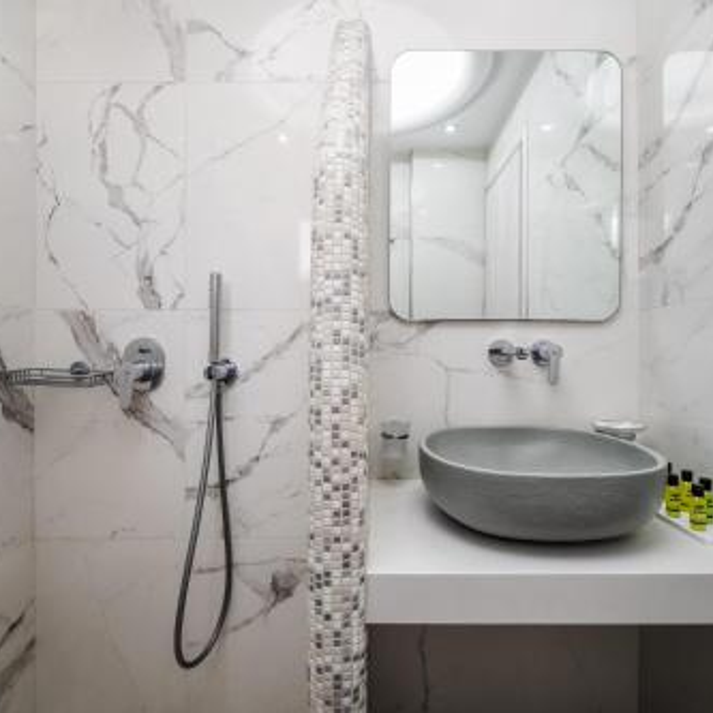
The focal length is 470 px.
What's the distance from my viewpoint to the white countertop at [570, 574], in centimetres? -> Close to 81.7 cm.
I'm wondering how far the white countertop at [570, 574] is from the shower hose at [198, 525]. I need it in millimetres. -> I'd say 819 mm.
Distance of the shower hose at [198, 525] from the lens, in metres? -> That's 1.121 m.
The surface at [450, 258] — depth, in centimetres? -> About 125.9 cm from the camera.
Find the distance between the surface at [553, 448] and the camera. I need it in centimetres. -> Looks like 119.7 cm.
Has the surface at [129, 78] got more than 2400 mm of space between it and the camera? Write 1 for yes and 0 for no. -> 0
